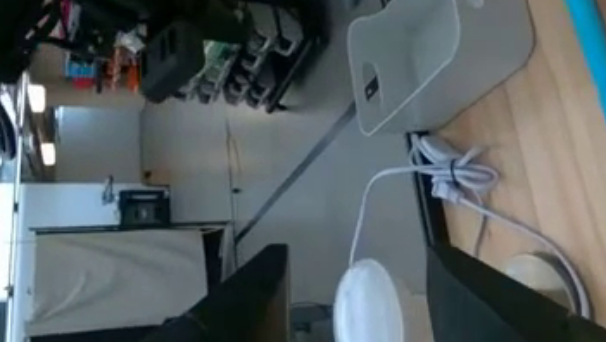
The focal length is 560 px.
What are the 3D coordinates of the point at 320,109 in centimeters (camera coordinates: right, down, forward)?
(10.4, -36.2, 332.1)

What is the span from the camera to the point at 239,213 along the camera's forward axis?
515.4cm

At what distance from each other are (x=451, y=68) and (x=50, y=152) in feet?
14.925

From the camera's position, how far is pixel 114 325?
4.230 metres

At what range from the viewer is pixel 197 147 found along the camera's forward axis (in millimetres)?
5248

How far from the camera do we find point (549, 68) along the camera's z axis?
0.448m

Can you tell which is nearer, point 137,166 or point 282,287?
point 282,287

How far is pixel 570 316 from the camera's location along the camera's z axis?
0.241 feet

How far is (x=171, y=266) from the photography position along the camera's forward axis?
4.584m

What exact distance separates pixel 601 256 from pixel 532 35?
18.9cm

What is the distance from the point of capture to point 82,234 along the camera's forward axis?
14.411ft

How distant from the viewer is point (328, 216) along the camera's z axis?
125.57 inches

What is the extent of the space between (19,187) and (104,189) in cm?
62.5

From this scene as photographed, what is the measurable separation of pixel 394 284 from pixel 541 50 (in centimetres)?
23.8

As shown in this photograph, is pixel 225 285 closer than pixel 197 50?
Yes

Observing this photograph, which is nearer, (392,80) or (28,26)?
(28,26)

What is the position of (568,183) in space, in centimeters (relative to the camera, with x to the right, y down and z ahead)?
(20.6, 1.0, 42.8)

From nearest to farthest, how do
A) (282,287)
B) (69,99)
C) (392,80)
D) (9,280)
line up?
(282,287), (392,80), (9,280), (69,99)

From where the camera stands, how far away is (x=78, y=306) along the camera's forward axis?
13.742 ft

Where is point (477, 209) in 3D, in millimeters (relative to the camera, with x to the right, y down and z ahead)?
(164, 37, 523)

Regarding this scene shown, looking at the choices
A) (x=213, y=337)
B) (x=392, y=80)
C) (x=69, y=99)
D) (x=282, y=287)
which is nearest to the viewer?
(x=213, y=337)

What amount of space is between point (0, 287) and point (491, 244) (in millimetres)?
4404

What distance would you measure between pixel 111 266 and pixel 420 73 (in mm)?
4177
